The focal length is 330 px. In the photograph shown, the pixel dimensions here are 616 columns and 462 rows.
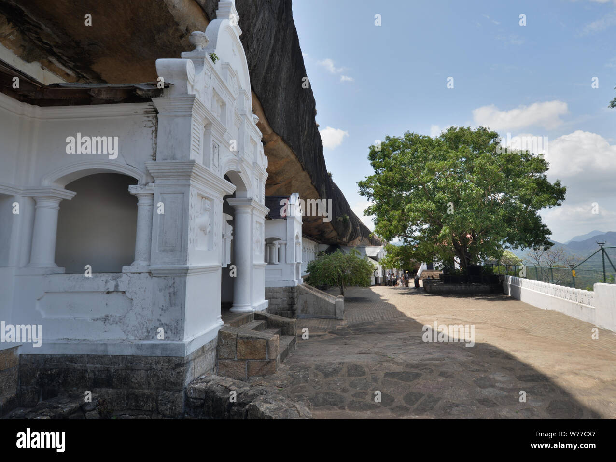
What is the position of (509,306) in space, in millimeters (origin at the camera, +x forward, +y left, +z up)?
(12983, -7883, -2965)

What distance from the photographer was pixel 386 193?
66.5ft

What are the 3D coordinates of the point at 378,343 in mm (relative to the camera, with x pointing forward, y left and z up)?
(7095, -1516, -2420)

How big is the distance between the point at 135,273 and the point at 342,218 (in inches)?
929

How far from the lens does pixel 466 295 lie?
17.8m

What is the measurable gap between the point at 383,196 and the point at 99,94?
1800cm

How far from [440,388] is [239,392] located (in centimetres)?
263

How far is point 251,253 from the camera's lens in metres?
7.11

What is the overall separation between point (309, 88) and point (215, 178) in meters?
11.2

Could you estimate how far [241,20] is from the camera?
762 centimetres

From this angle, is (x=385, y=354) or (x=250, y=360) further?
(x=385, y=354)

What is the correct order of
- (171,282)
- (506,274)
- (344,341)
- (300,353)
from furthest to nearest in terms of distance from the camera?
1. (506,274)
2. (344,341)
3. (300,353)
4. (171,282)

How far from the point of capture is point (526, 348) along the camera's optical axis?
6.38 m

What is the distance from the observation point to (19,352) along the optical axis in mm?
4151

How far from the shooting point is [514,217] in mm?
17924

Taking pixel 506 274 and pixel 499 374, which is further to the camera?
pixel 506 274

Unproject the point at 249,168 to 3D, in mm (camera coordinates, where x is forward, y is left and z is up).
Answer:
(7024, 1246, 1333)

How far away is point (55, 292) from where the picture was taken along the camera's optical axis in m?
4.26

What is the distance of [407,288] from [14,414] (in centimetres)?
2275

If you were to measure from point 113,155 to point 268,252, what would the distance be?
24.1 ft

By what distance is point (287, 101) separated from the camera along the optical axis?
1138 centimetres

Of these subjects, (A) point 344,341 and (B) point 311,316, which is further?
(B) point 311,316

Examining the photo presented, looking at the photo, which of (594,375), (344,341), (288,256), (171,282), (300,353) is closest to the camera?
(171,282)
